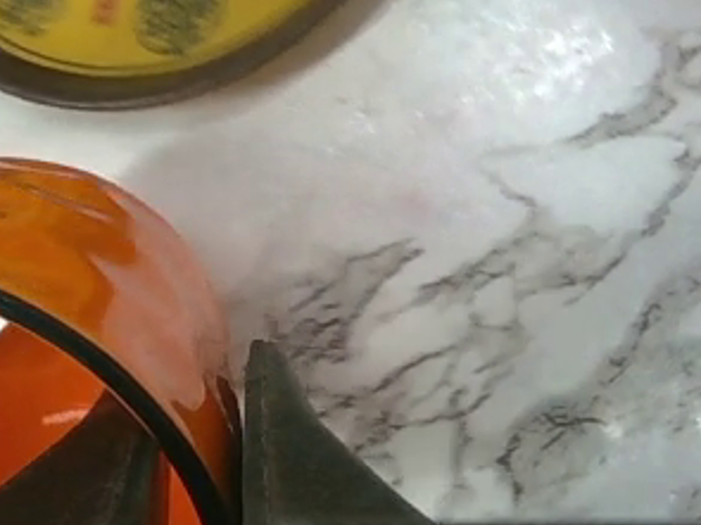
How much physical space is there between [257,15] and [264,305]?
0.217ft

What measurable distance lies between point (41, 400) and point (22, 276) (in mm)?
76

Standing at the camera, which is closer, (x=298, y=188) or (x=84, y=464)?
(x=84, y=464)

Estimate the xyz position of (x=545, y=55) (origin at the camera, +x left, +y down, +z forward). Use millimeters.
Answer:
(-41, -44, 202)

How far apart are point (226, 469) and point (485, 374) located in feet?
0.35

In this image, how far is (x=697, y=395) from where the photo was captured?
20.1 centimetres

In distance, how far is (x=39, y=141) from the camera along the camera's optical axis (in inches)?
8.86

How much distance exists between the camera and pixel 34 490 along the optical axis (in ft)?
0.28

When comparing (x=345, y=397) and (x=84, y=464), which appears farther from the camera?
(x=345, y=397)

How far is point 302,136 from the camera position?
0.21 meters

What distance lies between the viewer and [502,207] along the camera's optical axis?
20.6 cm

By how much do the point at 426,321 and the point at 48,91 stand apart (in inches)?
4.06

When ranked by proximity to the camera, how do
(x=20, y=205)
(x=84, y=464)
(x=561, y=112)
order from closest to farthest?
(x=84, y=464), (x=20, y=205), (x=561, y=112)

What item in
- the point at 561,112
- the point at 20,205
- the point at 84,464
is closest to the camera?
the point at 84,464

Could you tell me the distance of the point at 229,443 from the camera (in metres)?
0.12

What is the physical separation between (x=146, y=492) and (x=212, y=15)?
0.462ft

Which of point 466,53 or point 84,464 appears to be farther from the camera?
point 466,53

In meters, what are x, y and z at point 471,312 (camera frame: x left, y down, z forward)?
(-0.026, 0.011, 0.208)

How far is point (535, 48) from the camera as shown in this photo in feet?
0.67

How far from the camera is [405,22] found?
0.21 meters

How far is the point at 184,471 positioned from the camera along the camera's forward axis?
0.340ft

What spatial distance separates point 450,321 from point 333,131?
0.05 m

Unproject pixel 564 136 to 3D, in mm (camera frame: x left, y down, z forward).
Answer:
(-45, -27, 203)
